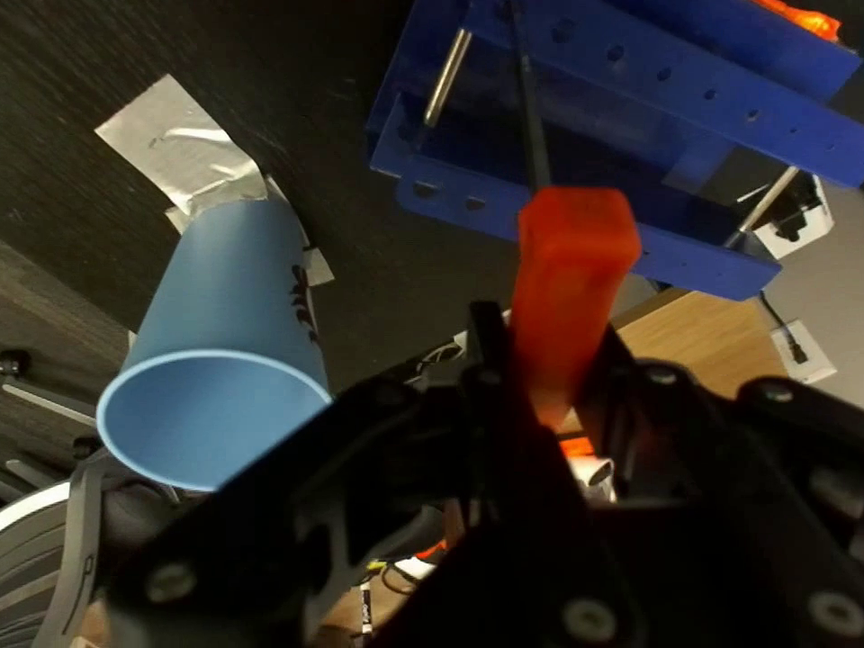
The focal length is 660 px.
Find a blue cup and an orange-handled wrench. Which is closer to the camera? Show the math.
Blue cup: pixel (230, 288), depth ≈ 26.3 cm
Orange-handled wrench: pixel (577, 243), depth ≈ 12.0 cm
Depths: 12.0 < 26.3
Closer to the camera: orange-handled wrench
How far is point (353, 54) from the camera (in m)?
0.290
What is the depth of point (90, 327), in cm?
160.2
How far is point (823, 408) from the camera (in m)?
0.116
